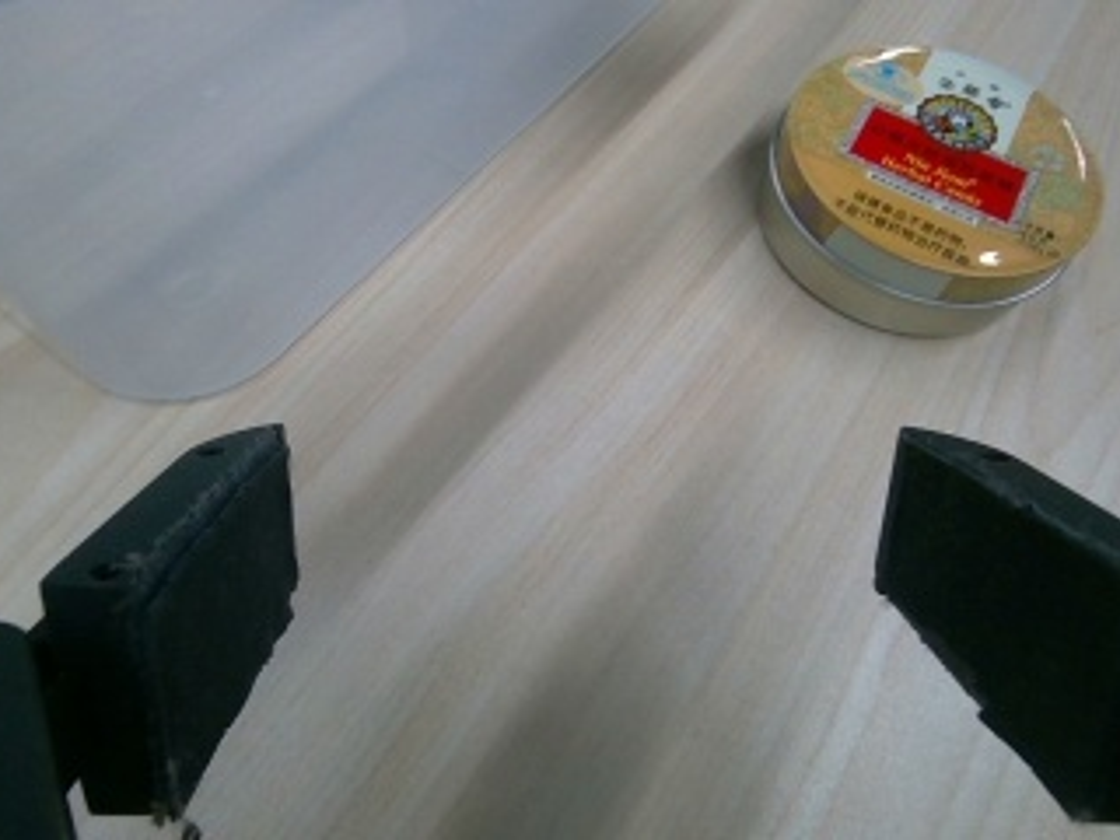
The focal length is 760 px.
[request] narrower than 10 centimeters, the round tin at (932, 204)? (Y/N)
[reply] Y.
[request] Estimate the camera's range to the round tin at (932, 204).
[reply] 16.1 centimeters.
